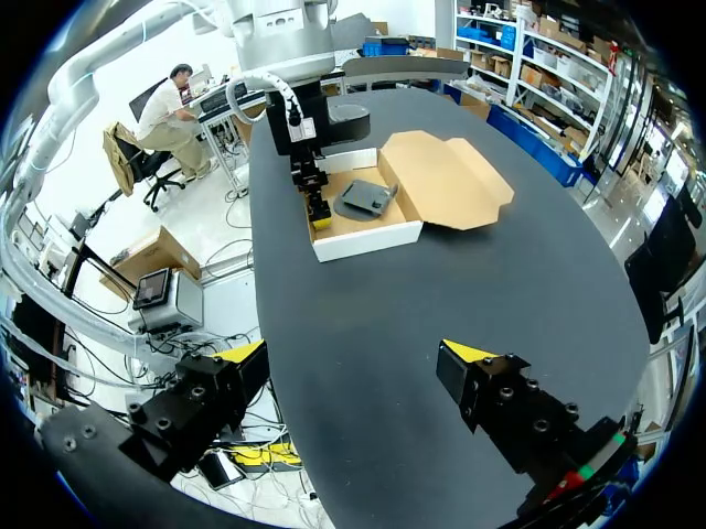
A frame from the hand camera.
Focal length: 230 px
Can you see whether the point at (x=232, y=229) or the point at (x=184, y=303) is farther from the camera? The point at (x=232, y=229) is deeper.
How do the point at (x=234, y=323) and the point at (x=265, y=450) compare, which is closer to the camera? Looks like the point at (x=265, y=450).
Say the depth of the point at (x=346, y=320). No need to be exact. It's roughly 263 millimetres from the lens.
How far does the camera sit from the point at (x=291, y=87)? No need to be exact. Its depth is about 175 millimetres.
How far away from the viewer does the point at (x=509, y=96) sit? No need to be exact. Roughly 1777 millimetres.
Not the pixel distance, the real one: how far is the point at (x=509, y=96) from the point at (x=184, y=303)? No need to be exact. They're about 3586 millimetres apart.
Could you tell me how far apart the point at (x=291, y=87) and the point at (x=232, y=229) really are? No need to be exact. They're about 1476 millimetres apart.
